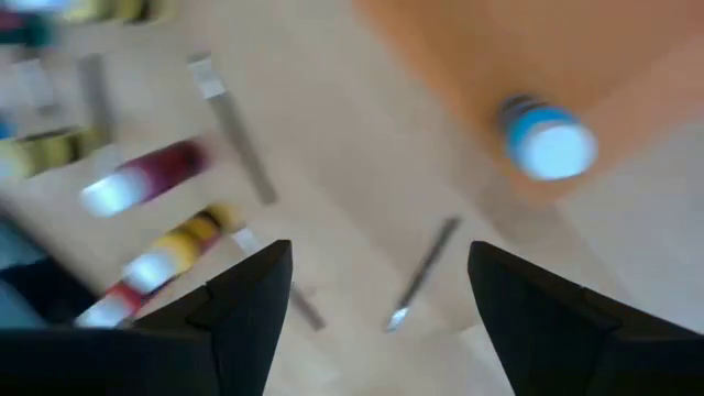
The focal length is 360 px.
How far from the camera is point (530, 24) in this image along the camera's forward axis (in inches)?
9.29

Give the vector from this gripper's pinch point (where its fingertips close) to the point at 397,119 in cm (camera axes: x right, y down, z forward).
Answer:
(2.7, -7.8, 17.1)

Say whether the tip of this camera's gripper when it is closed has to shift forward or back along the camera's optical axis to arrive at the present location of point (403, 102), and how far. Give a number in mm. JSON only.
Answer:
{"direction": "forward", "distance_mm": 165}

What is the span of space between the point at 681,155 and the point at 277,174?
305mm

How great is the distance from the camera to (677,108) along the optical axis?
0.234 metres

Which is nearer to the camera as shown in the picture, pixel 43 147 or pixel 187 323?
pixel 187 323

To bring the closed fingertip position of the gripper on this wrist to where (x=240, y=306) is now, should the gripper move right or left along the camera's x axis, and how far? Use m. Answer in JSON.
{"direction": "left", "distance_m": 0.031}

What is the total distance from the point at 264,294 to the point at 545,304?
0.193 feet

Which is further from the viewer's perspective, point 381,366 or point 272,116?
point 381,366

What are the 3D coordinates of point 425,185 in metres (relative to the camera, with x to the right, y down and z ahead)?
(0.062, -0.009, 0.295)

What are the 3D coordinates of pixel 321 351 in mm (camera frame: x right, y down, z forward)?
(-32, 172, 394)

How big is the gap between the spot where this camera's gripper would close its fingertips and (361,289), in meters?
0.252

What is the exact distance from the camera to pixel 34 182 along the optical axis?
40.2 cm

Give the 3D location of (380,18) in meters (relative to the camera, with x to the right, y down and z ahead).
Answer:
(0.021, -0.128, 0.256)

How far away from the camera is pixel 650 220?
10.41 inches

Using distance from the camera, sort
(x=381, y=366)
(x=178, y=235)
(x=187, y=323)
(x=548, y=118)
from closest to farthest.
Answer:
(x=187, y=323)
(x=548, y=118)
(x=178, y=235)
(x=381, y=366)

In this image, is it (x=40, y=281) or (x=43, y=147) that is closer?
(x=43, y=147)

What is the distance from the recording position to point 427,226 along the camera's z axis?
12.15 inches

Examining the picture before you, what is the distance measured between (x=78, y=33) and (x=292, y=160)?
223 millimetres

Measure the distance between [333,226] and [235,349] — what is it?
0.864 feet

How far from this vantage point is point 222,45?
0.290 m

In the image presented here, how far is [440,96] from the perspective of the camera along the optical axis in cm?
26.6

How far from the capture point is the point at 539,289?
0.239ft

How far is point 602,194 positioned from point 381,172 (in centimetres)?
16.8

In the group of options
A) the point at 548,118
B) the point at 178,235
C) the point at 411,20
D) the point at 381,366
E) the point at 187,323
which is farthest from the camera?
the point at 381,366

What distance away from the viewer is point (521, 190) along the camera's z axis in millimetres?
279

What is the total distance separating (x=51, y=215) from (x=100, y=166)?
0.116 metres
